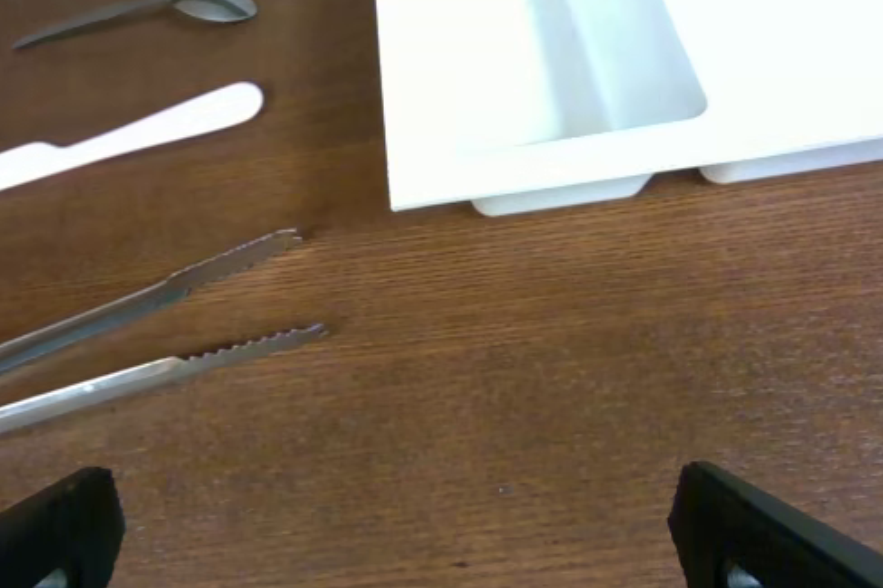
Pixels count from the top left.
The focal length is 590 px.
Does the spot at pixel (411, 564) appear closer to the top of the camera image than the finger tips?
No.
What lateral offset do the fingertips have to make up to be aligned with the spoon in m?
Left by 0.094 metres.
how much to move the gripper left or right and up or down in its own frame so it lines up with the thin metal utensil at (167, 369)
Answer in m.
Left by 0.080 metres, down by 0.042 metres.
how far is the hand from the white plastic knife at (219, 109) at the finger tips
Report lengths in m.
0.211 metres.
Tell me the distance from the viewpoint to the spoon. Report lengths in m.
0.289 metres.
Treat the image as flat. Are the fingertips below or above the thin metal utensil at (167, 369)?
Below.
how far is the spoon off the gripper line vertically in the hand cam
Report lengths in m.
Up by 0.073 metres.
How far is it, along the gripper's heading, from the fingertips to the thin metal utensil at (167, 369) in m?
0.099 metres.
